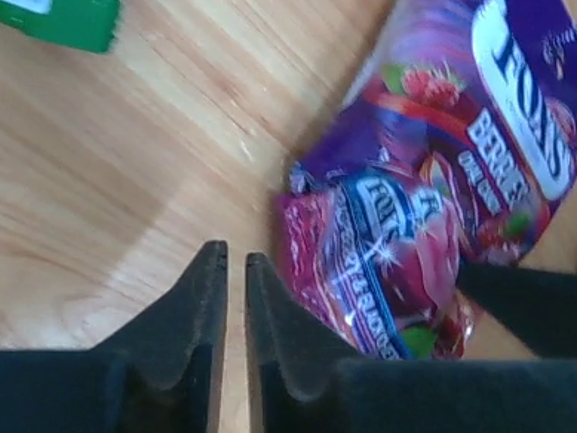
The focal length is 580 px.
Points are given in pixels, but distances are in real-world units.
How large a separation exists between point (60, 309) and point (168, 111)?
0.066 meters

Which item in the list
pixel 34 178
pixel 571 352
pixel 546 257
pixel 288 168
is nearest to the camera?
pixel 34 178

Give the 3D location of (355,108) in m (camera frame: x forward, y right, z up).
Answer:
(0.190, 0.021, 0.035)

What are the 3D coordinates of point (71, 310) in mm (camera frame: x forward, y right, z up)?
(166, -64, -28)

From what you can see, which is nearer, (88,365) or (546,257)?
(88,365)

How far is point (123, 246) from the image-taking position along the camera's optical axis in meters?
0.171

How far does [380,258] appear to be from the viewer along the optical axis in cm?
19.0

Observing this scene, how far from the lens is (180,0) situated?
167 mm

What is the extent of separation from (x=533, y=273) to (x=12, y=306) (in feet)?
0.578

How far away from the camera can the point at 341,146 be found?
0.616 feet

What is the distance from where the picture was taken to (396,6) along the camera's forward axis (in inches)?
7.94

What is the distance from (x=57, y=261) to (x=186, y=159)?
0.049m

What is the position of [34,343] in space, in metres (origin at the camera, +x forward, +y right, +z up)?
(0.162, -0.073, -0.036)

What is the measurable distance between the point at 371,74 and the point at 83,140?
0.094 metres

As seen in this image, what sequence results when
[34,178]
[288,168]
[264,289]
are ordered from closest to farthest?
[264,289]
[34,178]
[288,168]

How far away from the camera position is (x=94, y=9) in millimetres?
139

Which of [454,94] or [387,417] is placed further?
[454,94]

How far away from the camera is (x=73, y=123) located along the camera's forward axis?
0.156 meters

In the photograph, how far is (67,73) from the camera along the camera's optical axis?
0.153 m

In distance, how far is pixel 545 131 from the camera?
9.20 inches

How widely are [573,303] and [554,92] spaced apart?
0.087 m

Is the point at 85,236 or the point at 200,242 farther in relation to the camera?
the point at 200,242

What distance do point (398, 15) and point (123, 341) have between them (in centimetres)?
15.4
